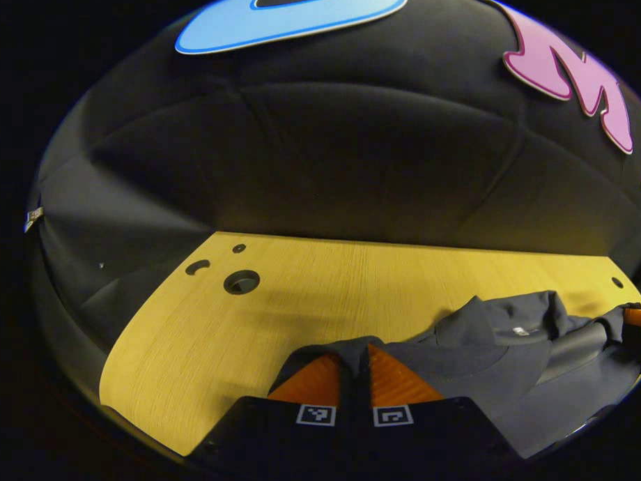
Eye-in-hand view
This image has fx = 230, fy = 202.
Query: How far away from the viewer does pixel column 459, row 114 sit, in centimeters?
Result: Approximately 16.3 centimetres
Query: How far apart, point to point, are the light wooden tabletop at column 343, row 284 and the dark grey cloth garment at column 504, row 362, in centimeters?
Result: Approximately 22.1 centimetres
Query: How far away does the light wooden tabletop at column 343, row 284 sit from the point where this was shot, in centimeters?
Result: Approximately 27.9 centimetres
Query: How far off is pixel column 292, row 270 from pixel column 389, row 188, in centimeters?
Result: Approximately 17.7 centimetres
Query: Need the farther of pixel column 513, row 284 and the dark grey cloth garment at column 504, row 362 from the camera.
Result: Pixel column 513, row 284
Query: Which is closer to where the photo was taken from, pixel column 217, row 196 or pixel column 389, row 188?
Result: Pixel column 389, row 188
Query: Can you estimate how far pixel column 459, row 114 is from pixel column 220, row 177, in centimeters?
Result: Approximately 30.4 centimetres
